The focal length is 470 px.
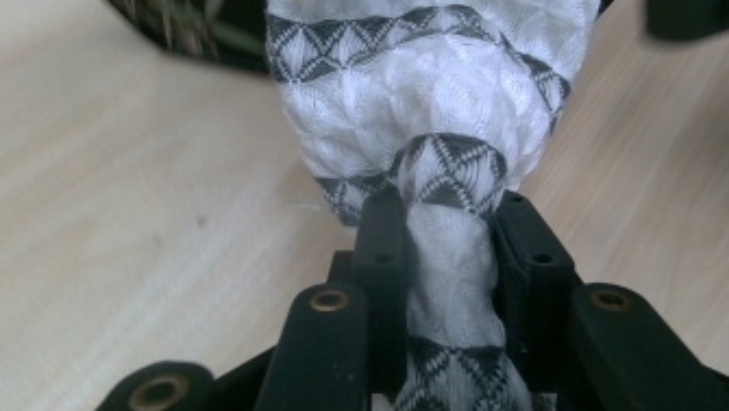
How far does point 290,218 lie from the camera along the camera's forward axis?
170mm

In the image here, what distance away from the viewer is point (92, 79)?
174 mm

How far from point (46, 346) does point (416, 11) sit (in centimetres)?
14.2

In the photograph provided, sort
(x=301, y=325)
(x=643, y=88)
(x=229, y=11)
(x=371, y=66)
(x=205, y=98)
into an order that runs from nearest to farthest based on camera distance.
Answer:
(x=301, y=325), (x=371, y=66), (x=229, y=11), (x=205, y=98), (x=643, y=88)

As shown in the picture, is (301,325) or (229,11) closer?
(301,325)

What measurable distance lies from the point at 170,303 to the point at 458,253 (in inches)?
4.47

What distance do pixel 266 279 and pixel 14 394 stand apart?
7.5 centimetres

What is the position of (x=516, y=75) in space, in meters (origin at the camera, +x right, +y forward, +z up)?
(0.027, 0.082, 0.023)

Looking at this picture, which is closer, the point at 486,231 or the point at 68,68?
the point at 486,231

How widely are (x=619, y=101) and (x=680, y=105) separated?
36 millimetres

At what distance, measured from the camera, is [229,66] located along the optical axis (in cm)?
18.0

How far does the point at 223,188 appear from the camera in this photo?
17.0cm

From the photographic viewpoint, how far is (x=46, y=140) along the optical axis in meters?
0.165

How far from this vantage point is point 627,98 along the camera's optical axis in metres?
0.218

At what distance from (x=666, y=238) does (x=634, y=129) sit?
5.3 centimetres

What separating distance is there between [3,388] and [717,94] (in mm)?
316

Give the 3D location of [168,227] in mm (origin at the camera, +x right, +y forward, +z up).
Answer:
(-65, 162, -7)

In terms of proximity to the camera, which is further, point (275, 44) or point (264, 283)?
point (264, 283)

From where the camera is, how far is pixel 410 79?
79mm

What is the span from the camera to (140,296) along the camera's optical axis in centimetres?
15.4

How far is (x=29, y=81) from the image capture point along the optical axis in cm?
17.0

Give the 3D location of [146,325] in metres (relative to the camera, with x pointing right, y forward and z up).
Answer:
(-0.067, 0.151, -0.037)

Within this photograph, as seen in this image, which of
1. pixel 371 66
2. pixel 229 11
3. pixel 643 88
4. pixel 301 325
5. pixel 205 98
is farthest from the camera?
pixel 643 88
